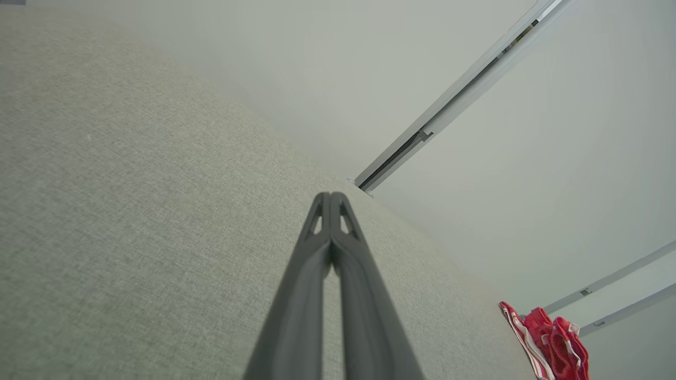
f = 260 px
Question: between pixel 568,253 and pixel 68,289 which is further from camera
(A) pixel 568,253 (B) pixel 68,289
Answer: (A)

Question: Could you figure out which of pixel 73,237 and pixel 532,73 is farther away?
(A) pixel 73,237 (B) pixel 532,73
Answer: (B)

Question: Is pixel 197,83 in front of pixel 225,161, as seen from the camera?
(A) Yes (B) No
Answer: (B)

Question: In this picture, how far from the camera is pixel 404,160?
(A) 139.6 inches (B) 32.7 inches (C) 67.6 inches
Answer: (B)

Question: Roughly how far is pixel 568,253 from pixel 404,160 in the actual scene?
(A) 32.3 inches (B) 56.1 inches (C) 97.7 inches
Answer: (A)

